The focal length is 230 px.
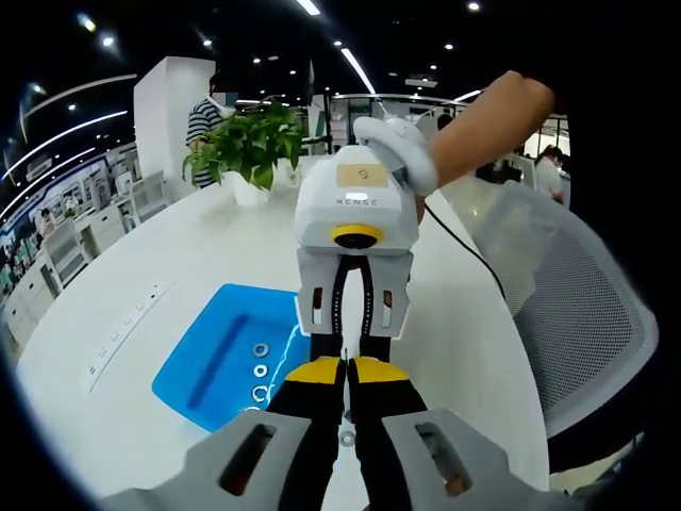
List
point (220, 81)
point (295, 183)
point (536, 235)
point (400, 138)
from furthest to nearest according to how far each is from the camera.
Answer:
point (220, 81) > point (295, 183) > point (536, 235) > point (400, 138)

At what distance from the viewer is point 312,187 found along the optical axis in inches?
4.23

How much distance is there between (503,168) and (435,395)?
16.871 feet

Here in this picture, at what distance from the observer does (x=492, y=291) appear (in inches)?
11.67

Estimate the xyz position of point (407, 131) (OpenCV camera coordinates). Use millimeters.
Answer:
(34, -68, 106)

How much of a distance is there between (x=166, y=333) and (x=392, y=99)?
6390mm

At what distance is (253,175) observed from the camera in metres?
0.555

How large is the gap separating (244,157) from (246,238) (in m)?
0.240

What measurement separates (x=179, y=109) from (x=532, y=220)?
353.5 centimetres

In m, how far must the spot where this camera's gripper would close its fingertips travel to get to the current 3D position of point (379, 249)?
0.074

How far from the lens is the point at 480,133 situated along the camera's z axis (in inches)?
6.80

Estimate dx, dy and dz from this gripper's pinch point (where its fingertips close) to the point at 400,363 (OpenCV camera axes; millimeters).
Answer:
(55, 56, 99)

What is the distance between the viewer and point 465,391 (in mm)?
174

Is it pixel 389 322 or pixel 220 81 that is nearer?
pixel 389 322

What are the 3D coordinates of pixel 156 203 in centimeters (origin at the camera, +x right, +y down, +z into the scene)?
(-201.4, -56.0, 173.0)

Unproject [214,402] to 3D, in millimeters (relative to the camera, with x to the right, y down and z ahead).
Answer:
(-133, 149, 164)

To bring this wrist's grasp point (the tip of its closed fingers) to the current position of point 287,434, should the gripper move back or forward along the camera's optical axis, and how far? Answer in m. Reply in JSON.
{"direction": "back", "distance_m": 0.069}

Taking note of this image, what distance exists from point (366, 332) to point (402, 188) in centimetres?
9.9

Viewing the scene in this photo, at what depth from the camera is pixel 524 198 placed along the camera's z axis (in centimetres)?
33.0

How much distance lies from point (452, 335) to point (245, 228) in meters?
0.503

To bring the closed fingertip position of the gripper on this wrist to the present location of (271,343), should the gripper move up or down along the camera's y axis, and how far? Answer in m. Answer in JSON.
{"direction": "down", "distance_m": 0.043}

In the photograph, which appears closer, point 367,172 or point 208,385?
point 367,172

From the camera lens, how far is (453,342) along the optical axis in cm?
23.0

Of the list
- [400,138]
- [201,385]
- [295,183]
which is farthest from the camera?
[295,183]

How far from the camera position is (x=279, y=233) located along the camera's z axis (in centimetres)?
48.6

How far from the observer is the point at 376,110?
503.8 centimetres
